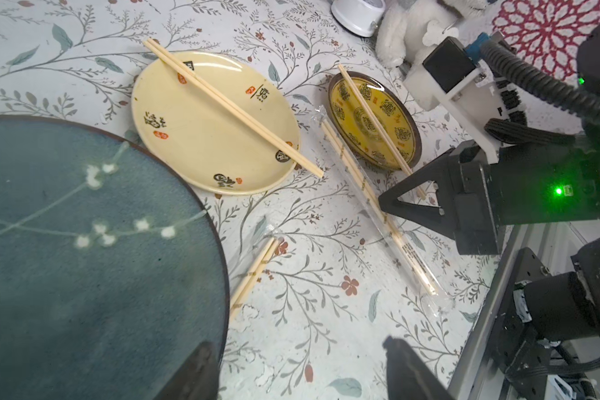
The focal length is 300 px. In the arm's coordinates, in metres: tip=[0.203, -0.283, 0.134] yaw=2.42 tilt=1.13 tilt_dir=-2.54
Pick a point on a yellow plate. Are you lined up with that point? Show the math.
Yellow plate: at (189, 129)
Where the gripper would land, going straight down: (216, 379)
Gap right in the picture ≈ -0.054 m
Gap up in the picture ≈ 0.171 m
Picture right, in the arm's axes = (cos(yaw), sin(yaw)) = (cos(2.42), sin(2.42)) = (-0.751, 0.661)
Picture up, in the arm's axes = (-sin(yaw), cos(yaw)) = (-0.661, -0.751)
Move = gap right × picture right + gap up × picture up = -0.054 × (-0.751, 0.661) + 0.171 × (-0.661, -0.751) = (-0.072, -0.164) m
New position = tip + move = (0.203, -0.283) + (-0.072, -0.164) = (0.131, -0.447) m
Length of the move = √((-0.072)² + (-0.164)²) = 0.179 m
Lined up (within 0.02 m)? 0.179 ≥ 0.02, so no
